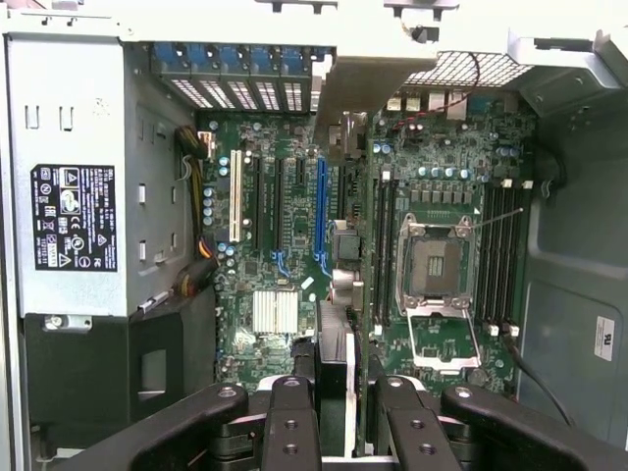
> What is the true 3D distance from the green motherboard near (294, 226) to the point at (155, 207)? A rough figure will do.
It's about 138 millimetres.
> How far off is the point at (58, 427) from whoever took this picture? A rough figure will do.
Roughly 249 millimetres.
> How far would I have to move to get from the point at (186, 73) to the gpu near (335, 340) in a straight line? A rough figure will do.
219 millimetres or so.
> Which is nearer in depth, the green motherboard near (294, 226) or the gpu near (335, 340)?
The gpu is nearer the lens.
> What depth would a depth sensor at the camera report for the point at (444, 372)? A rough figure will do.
It's roughly 341 millimetres from the lens.
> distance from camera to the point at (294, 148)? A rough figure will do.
The point at (294, 148) sits about 372 millimetres away.
